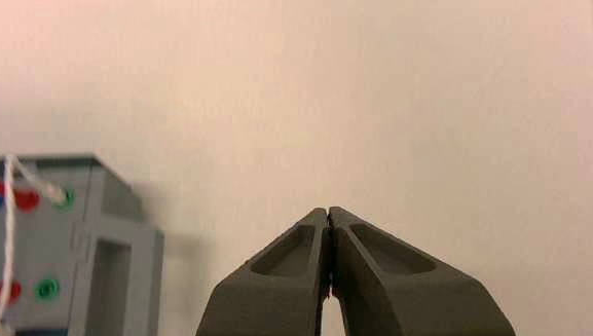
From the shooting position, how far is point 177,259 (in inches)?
14.24

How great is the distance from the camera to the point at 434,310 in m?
0.075

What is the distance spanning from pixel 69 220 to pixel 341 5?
0.327 m

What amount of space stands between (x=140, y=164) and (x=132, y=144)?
0.022 metres

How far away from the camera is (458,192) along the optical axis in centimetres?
37.8

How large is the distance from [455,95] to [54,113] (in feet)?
1.245

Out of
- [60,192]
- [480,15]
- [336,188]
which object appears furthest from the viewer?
[480,15]

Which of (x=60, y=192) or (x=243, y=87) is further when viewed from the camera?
(x=243, y=87)

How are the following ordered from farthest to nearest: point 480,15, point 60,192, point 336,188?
point 480,15
point 336,188
point 60,192

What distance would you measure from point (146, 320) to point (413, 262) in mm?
214

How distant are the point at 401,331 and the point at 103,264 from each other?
0.857 ft

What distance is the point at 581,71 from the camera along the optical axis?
42.1cm

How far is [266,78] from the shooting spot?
0.421 metres

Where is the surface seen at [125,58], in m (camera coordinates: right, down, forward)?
(-0.169, -0.109, 0.430)

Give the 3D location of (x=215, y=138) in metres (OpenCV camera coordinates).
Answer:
(-0.074, -0.028, 0.399)

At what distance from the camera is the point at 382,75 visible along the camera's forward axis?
16.56 inches

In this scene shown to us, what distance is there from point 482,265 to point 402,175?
0.098 m

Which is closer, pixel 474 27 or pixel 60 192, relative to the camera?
pixel 60 192

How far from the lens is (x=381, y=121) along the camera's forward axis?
403 mm

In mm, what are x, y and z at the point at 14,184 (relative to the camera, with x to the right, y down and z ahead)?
(-182, 10, 286)

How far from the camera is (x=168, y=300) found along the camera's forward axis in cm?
35.0

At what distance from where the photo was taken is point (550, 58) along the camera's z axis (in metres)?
0.426
